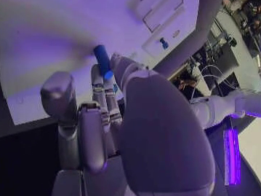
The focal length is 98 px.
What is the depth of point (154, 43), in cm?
20.3
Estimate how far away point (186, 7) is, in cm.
15.3
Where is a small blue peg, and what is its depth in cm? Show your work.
Location: (101, 58)
Opposite edges: (98, 45), (108, 79)
Apparent size = √((108 - 98)² + (79 - 45)²) = 35 px
True size ≈ 4.2 cm
Depth = focal length × true size / apparent size = 98 × 4.2 / 35 = 11.8 cm
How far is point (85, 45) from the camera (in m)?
0.12
